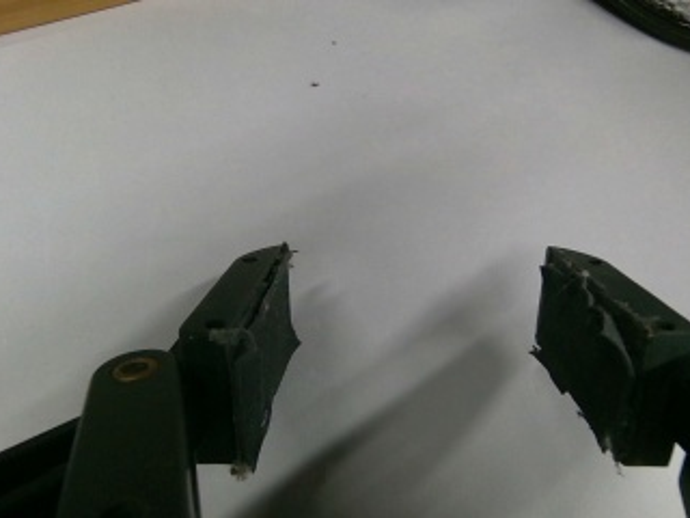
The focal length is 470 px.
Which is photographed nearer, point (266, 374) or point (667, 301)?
point (266, 374)

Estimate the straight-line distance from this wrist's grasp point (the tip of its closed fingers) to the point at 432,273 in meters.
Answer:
0.01

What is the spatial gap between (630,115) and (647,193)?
0.03 m

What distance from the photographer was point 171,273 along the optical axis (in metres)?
0.12

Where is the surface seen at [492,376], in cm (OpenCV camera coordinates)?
(3.6, 2.9, 11.3)

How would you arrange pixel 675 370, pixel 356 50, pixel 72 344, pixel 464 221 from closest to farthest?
pixel 675 370, pixel 72 344, pixel 464 221, pixel 356 50

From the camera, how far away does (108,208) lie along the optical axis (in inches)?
4.75

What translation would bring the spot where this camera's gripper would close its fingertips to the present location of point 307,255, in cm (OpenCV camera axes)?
(-2.7, -0.8, 0.8)

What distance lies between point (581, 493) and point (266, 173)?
111 mm

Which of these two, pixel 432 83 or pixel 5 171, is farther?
pixel 432 83

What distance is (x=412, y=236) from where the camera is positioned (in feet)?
0.41

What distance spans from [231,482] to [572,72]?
0.534 ft

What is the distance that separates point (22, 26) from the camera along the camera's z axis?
0.454 feet

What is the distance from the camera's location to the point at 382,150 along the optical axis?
0.14 m

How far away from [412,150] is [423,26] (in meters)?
0.05

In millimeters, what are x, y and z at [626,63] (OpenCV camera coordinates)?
(103, -71, 163)

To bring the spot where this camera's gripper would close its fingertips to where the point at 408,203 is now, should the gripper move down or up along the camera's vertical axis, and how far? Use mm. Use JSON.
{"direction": "up", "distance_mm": 23}

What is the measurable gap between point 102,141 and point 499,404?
0.401ft

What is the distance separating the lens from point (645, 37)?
17.0 centimetres

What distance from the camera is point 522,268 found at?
12.5cm

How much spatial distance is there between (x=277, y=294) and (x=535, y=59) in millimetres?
132

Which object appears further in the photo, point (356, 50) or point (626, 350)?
point (356, 50)

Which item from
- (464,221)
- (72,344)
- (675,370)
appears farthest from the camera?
(464,221)

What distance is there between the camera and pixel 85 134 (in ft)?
0.42

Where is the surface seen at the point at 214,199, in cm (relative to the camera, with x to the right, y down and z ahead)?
(-3.4, -1.5, 12.5)

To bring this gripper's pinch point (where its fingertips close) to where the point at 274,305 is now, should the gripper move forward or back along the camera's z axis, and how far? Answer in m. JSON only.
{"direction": "back", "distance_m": 0.030}

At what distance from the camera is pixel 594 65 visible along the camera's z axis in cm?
16.0
